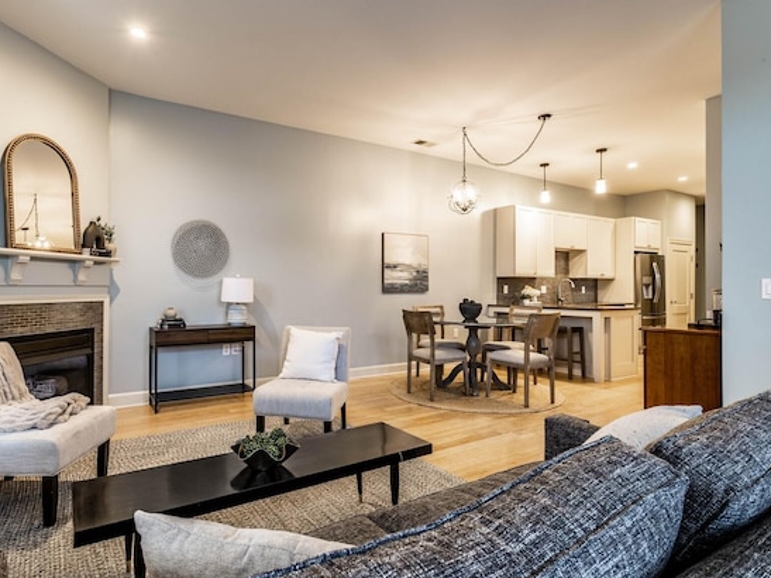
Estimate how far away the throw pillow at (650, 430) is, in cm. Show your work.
Edge pixels: (584, 444), (701, 406)
Real span ≈ 35.5 cm
Apparent span = √((701 - 584)² + (444 - 406)²) = 123 px
Focal length ≈ 460 px
Depth = focal length × real span / apparent span = 460 × 35.5 / 123 = 132.8 cm
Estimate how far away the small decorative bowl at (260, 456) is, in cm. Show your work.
Edge pixels: (230, 447), (298, 450)
Real span ≈ 27.7 cm
Apparent span = √((298 - 230)² + (450 - 447)²) = 68 px
Depth = focal length × real span / apparent span = 460 × 27.7 / 68 = 187.4 cm
